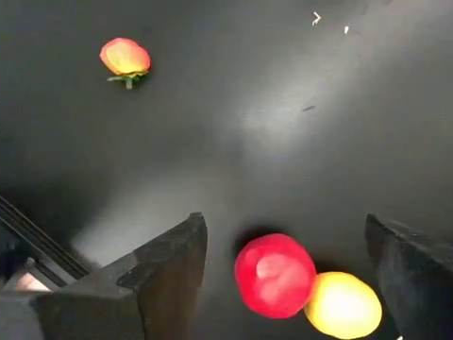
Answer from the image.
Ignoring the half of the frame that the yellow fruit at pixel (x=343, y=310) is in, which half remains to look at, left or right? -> Left.
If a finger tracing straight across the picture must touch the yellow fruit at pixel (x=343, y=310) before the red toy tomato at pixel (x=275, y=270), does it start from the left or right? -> Right.
